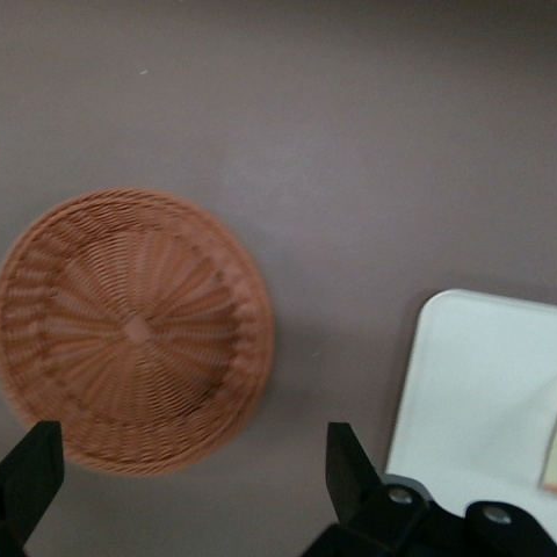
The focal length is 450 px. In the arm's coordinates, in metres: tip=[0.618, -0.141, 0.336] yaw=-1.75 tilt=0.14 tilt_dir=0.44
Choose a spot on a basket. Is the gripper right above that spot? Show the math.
Basket: at (130, 331)
Going straight down, the gripper lands at: (242, 319)
Error right in the image ≈ -0.124 m
Error up in the image ≈ -0.015 m
Image right, in the arm's axes = (cos(yaw), sin(yaw)) = (cos(-1.75), sin(-1.75)) = (-0.178, -0.984)
Image up, in the arm's axes = (-sin(yaw), cos(yaw)) = (0.984, -0.178)
Move = error right × image right + error up × image up = -0.124 × (-0.178, -0.984) + (-0.015) × (0.984, -0.178) = (0.007, 0.125) m
Goal = tip + move = (0.618, -0.141) + (0.007, 0.125) = (0.625, -0.016) m
Distance to move = √(0.007² + 0.125²) = 0.125 m
Lined up (within 0.02 m)? 0.125 ≥ 0.02, so no
